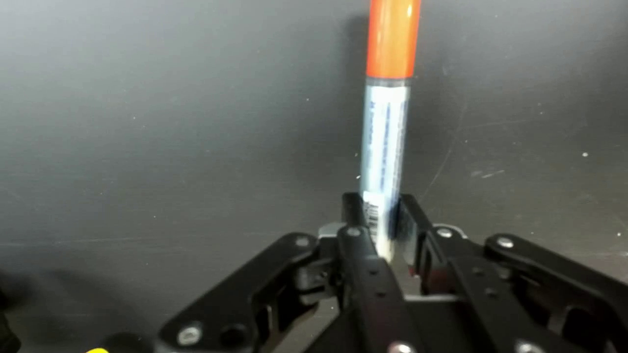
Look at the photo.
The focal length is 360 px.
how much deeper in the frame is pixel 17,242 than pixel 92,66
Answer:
~43 mm
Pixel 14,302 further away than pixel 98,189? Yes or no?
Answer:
yes
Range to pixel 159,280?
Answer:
~232 mm
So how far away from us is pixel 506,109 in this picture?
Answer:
~184 mm
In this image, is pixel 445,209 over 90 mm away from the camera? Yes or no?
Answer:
yes
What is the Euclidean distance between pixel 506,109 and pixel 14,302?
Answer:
~326 mm
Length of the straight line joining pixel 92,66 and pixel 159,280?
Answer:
~133 mm
